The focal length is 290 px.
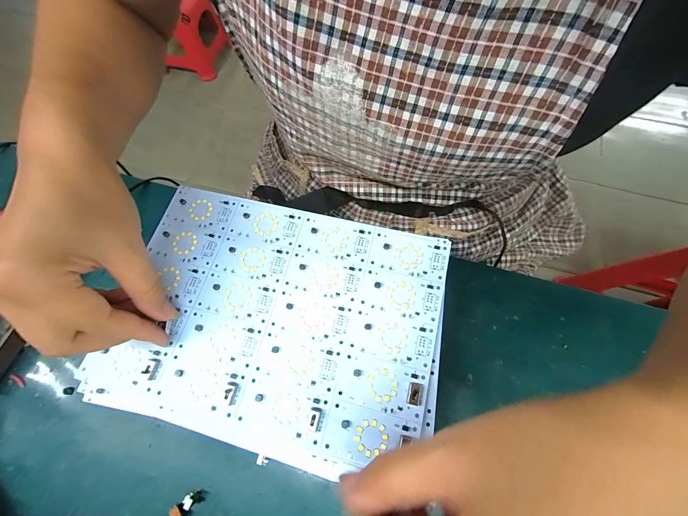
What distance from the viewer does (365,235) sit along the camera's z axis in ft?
0.77

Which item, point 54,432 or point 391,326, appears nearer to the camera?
point 391,326

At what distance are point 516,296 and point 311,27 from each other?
0.27m

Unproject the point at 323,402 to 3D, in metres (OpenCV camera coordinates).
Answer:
(-0.014, 0.097, 0.195)

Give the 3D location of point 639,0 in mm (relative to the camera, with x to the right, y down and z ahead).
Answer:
(110, -96, 109)

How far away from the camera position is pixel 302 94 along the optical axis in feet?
0.57

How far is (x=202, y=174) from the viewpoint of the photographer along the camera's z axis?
4.098 ft

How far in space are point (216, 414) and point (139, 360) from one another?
0.07m

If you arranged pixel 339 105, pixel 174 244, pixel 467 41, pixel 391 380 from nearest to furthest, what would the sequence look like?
pixel 467 41 → pixel 339 105 → pixel 391 380 → pixel 174 244

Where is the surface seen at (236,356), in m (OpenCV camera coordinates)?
(-0.077, 0.070, 0.207)

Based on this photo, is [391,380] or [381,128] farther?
[391,380]

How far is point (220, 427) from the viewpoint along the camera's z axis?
192 millimetres

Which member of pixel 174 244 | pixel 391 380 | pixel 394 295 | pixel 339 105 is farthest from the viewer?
pixel 174 244

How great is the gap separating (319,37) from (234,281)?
0.17 meters

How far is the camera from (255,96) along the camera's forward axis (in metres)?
1.54

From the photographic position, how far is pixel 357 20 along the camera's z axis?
14.6 centimetres

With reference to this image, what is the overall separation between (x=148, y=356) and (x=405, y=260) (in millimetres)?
201

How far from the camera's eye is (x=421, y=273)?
0.729 feet

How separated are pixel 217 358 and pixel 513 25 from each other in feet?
0.83

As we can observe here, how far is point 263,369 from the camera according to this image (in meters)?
0.20

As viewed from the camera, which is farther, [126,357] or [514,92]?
[126,357]

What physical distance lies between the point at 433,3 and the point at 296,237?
166 millimetres

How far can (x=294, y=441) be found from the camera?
0.614 ft
